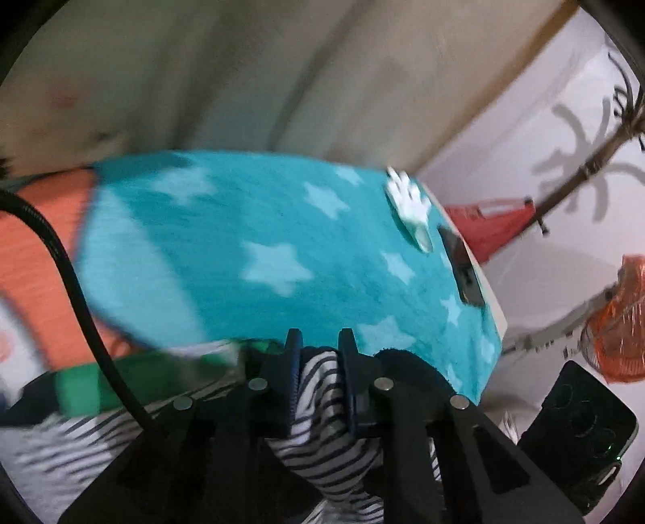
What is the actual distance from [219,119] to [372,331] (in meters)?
0.262

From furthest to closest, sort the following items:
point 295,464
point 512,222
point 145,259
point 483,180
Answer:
point 483,180 > point 512,222 > point 145,259 > point 295,464

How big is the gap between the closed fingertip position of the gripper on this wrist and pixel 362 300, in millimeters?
105

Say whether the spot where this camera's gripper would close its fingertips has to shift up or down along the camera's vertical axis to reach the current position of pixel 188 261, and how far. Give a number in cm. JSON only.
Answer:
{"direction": "up", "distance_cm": 4.1}

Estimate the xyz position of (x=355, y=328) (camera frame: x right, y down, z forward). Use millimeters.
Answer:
(30, 49, 207)

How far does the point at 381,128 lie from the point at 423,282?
23.7 cm

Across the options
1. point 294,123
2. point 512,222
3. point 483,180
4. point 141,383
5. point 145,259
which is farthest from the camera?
point 483,180

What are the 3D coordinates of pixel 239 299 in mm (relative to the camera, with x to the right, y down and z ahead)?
(-57, 20, 168)

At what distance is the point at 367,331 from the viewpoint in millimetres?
211

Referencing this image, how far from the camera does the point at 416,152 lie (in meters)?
0.411

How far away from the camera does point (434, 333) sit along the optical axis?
260mm

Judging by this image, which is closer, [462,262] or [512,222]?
[462,262]

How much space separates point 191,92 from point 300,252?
19.4cm

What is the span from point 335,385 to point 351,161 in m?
0.373

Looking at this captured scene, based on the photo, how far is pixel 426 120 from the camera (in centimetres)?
33.1

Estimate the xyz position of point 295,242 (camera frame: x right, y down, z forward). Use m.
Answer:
(-0.022, -0.025, 0.221)

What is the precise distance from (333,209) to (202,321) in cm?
18.8

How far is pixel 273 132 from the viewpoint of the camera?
0.260 m

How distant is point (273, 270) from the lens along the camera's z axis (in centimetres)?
19.5

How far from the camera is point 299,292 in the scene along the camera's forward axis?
0.197m

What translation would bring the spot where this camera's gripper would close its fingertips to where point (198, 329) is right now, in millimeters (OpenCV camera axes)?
(-78, 3, 12)

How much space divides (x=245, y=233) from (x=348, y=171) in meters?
0.214

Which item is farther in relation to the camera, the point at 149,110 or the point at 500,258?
the point at 500,258

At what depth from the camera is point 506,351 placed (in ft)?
1.917

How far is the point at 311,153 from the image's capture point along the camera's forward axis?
0.326 metres

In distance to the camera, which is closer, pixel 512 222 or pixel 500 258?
pixel 512 222

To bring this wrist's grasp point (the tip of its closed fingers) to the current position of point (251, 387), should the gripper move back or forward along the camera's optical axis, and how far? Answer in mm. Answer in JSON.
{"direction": "back", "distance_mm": 59}
